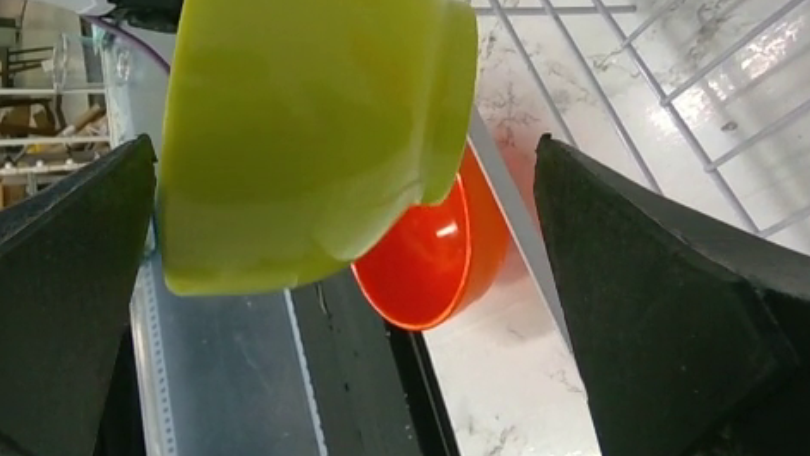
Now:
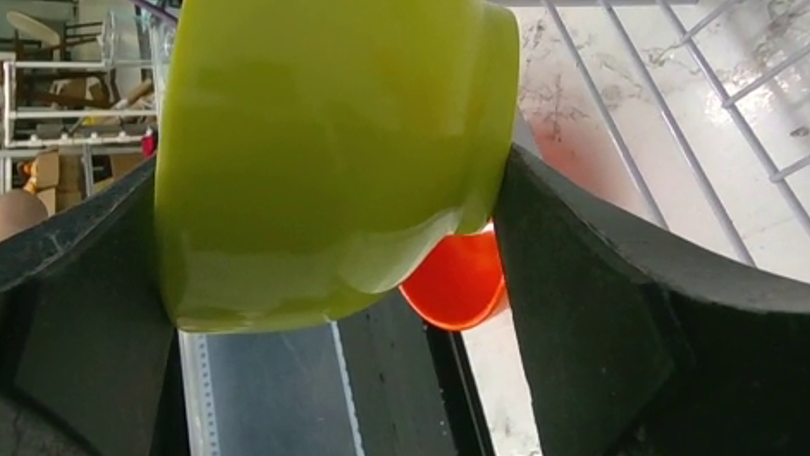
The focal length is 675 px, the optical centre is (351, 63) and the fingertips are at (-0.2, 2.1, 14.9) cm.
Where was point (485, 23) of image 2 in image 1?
[448, 13]
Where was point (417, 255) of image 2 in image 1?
[383, 223]
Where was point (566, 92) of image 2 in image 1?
[518, 98]
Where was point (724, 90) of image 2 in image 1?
[662, 90]
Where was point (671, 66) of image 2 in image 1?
[613, 70]
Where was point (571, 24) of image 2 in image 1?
[522, 34]
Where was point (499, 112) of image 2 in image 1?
[459, 94]
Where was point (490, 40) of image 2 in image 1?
[452, 28]
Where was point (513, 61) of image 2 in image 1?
[472, 49]
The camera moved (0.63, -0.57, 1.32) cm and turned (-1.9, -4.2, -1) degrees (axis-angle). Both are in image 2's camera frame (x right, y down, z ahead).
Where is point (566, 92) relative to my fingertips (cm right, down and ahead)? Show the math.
In image 1: (518, 98)
Lens distortion: small, but the shift is too small to rely on once the turn is undone
Depth ≈ 34.9 cm
Right of the camera = (x - centre x) × depth / focal length = (566 - 351) × 34.9 / 675 = 11.1 cm
Down from the camera = (y - centre y) × depth / focal length = (92 - 63) × 34.9 / 675 = 1.5 cm
Offset = (right, down, depth) - fingertips = (11.1, 1.5, 34.9) - (-0.2, 2.1, 14.9) = (11.3, -0.6, 20.0) cm
Would closing now pinch that exact spot? no
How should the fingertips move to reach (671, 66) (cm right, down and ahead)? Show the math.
In image 1: (613, 70)
Lens distortion: small
With the camera's turn undone = (613, 70) rotated by (1.9, 4.2, 1) degrees = (672, 53)
Disparity in y = 53 - 66 = -13 px
Pixels from centre = 53 - 63 = -10 px
Depth = (focal length × move down - pixels from centre × move ahead) / disparity = (675 × (-0.57) - (-10) × 1.32) / (-13) = (-384.75 - (-13.2)) / (-13) = -371.55 / (-13) = 28.6 cm
Right of the camera = (x - centre x) × depth / focal length = (671 - 351) × 28.6 / 675 = 13.6 cm
Down from the camera = (y - centre y) × depth / focal length = (66 - 63) × 28.6 / 675 = 0.1 cm
Offset = (right, down, depth) - fingertips = (13.6, 0.1, 28.6) - (-0.2, 2.1, 14.9) = (13.8, -2.0, 13.7) cm
Would closing now pinch that exact spot? no
